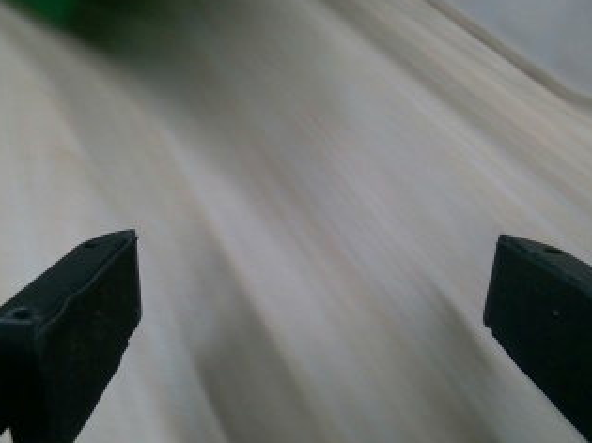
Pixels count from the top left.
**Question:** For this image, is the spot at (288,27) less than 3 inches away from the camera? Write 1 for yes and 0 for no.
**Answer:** 0

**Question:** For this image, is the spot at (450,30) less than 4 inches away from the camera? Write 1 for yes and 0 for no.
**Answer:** 0

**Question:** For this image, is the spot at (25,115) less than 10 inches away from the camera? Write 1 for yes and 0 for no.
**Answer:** 1

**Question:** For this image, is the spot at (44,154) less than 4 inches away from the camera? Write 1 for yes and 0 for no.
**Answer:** 0

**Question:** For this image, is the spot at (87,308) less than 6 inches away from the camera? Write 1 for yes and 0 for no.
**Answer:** 1

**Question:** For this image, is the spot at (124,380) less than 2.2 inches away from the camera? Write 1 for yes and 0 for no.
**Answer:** 0

